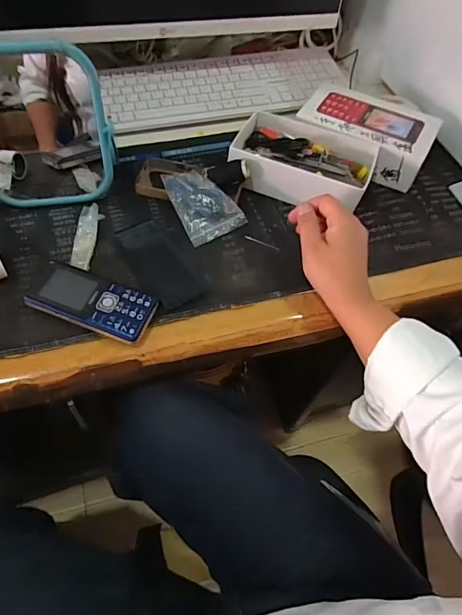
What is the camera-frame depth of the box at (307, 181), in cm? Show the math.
Opposite edges: (229, 145), (368, 187)
Physical size parallel to the image plane ≈ 18.7 cm
Size in pixels = √((368 - 229)² + (187 - 145)²) = 145 px
Focal length ≈ 410 px
Depth = focal length · physical size / size in pixels = 410 · 18.7 / 145 = 52.9 cm
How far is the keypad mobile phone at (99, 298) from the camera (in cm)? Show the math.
Opposite edges: (40, 281), (150, 323)
Physical size parallel to the image plane ≈ 12.2 cm
Size in pixels = √((150 - 40)² + (323 - 281)²) = 118 px
Depth = focal length · physical size / size in pixels = 410 · 12.2 / 118 = 42.4 cm
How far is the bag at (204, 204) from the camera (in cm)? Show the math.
Opposite edges: (175, 173), (210, 242)
Physical size parallel to the image plane ≈ 9.5 cm
Size in pixels = √((210 - 175)² + (242 - 173)²) = 77 px
Depth = focal length · physical size / size in pixels = 410 · 9.5 / 77 = 50.6 cm
